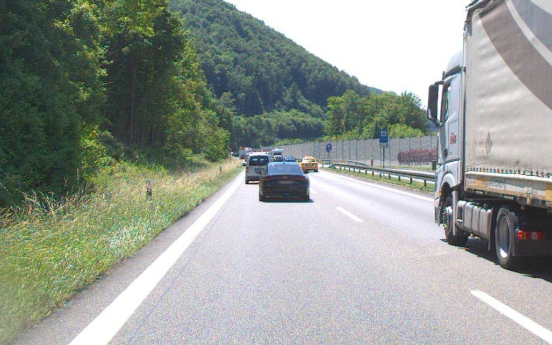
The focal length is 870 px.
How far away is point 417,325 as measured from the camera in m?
8.09

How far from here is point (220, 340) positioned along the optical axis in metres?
7.42

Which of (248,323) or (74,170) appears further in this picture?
(74,170)

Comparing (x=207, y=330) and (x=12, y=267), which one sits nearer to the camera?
(x=207, y=330)

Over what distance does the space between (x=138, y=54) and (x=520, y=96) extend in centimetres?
6573

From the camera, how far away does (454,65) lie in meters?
16.1

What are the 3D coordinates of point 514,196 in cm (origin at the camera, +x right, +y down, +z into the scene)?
(331, 32, 1207)

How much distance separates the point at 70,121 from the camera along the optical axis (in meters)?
25.3

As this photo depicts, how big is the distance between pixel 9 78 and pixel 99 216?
6.27 m

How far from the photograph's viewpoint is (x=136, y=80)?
76.5m

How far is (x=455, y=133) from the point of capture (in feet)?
52.0

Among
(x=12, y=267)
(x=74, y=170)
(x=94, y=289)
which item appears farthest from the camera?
(x=74, y=170)

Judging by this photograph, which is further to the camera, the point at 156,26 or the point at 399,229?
the point at 156,26

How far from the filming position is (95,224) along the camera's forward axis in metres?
14.6

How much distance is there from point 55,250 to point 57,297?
1484 millimetres

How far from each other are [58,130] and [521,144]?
608 inches

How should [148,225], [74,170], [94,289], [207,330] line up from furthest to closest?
1. [74,170]
2. [148,225]
3. [94,289]
4. [207,330]

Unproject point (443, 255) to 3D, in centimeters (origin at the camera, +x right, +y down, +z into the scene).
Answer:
(272, 129, 1418)

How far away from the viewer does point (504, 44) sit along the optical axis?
1266 cm

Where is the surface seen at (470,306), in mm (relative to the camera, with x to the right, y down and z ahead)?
(2062, 1352, 9247)

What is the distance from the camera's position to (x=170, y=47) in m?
74.3

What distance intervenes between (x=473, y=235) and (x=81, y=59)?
1726 centimetres

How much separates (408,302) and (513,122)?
12.7 ft
